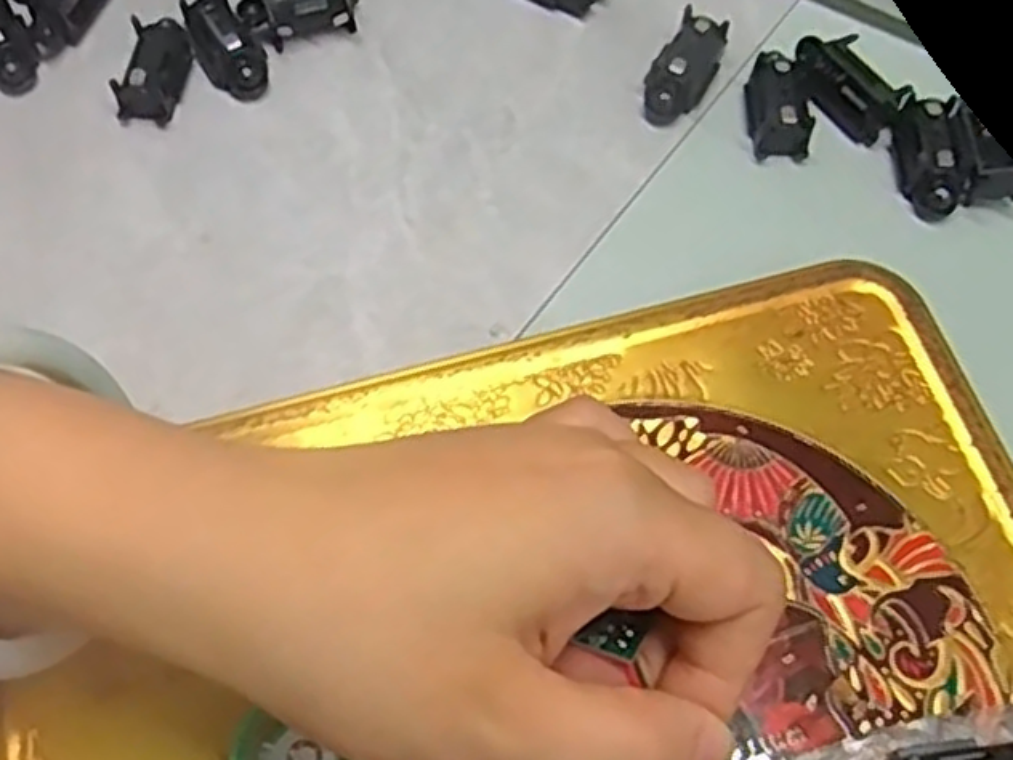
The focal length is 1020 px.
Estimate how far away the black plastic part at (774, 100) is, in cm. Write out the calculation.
Endpoints: (777, 51), (784, 157)
Actual span ≈ 3.1 cm
Span in pixels = √((784 - 777)² + (157 - 51)²) = 106 px
Depth = focal length × actual span / span in pixels = 1020 × 3.1 / 106 = 29.8 cm
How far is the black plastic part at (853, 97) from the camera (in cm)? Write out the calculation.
Endpoints: (801, 38), (891, 123)
Actual span ≈ 3.6 cm
Span in pixels = √((891 - 801)² + (123 - 38)²) = 124 px
Depth = focal length × actual span / span in pixels = 1020 × 3.6 / 124 = 29.6 cm
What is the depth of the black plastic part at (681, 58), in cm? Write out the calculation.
Endpoints: (713, 19), (652, 125)
Actual span ≈ 3.6 cm
Span in pixels = √((713 - 652)² + (125 - 19)²) = 122 px
Depth = focal length × actual span / span in pixels = 1020 × 3.6 / 122 = 30.1 cm
